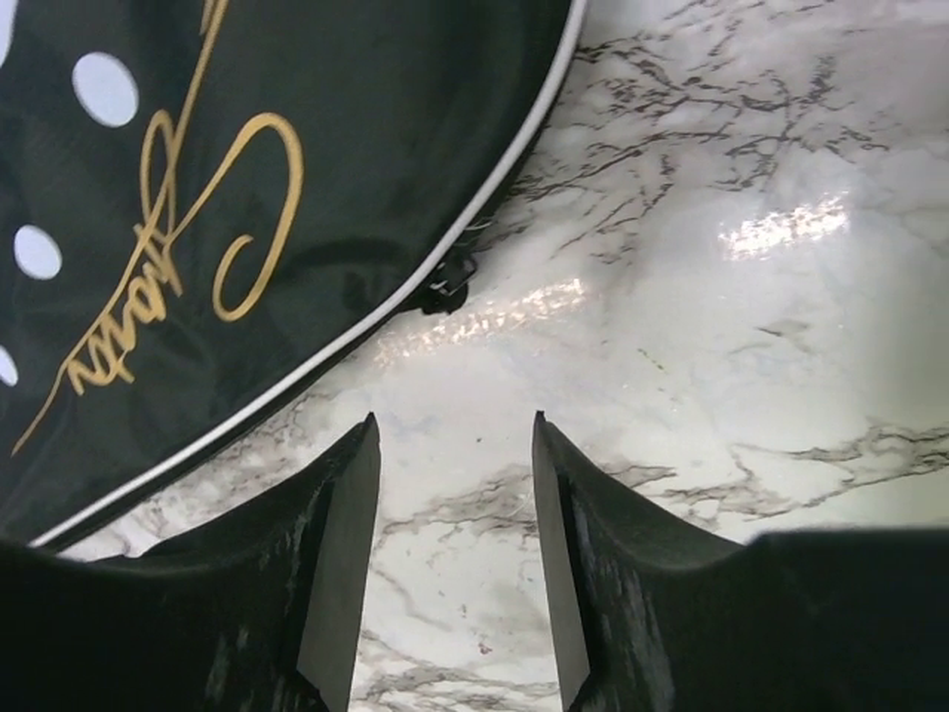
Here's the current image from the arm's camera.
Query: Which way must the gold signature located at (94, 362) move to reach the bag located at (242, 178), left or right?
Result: right
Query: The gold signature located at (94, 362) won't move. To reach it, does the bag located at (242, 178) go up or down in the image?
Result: down
